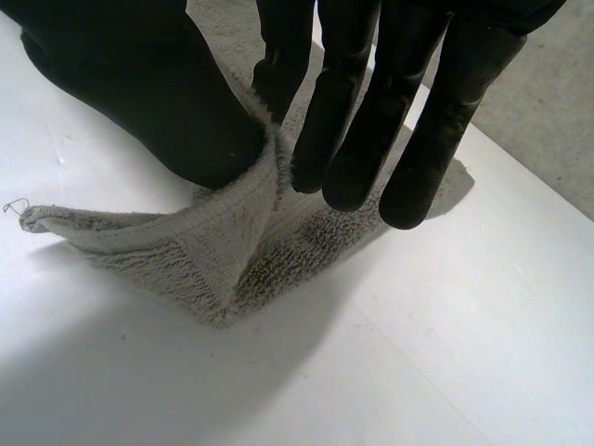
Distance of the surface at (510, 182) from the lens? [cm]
49.9 centimeters

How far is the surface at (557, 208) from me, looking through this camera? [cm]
52.1 centimeters

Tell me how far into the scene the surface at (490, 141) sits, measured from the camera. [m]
0.602 meters

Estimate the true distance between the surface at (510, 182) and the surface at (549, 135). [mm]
147 millimeters

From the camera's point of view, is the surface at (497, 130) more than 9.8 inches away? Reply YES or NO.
YES

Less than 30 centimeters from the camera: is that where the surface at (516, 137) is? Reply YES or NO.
NO

